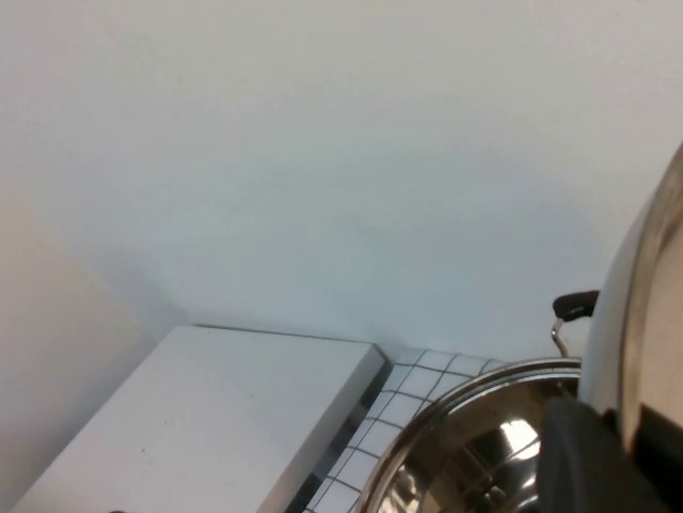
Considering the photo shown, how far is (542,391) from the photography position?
1.547ft

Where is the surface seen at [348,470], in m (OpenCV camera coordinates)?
(0.010, 0.212, 0.688)

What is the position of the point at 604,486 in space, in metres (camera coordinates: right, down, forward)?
(0.035, 0.028, 0.085)

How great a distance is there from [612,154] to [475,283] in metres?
0.202

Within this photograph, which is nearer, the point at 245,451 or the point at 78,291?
the point at 245,451

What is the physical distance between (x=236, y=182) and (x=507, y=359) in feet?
1.094

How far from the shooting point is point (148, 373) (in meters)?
1.192

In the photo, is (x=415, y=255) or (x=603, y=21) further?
(x=415, y=255)

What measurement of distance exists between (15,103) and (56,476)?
621 millimetres

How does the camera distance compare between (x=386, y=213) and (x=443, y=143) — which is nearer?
(x=443, y=143)

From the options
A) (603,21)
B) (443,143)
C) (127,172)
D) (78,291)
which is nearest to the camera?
(603,21)

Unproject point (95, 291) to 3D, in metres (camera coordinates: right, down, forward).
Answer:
(-0.526, 0.044, 1.406)

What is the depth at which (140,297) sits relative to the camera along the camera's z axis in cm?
120.5

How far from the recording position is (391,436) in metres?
0.688

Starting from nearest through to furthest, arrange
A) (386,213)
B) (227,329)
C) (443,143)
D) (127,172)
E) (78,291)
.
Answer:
(443,143)
(386,213)
(127,172)
(227,329)
(78,291)

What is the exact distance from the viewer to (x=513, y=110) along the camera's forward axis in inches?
16.34

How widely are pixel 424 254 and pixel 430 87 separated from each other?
0.596 feet

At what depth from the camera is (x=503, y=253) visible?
0.522 meters

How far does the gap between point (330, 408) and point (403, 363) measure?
0.357 ft

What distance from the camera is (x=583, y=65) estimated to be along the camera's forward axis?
1.195ft

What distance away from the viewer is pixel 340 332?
2.680ft

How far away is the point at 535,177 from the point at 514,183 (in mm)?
18

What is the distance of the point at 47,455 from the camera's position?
138.3cm
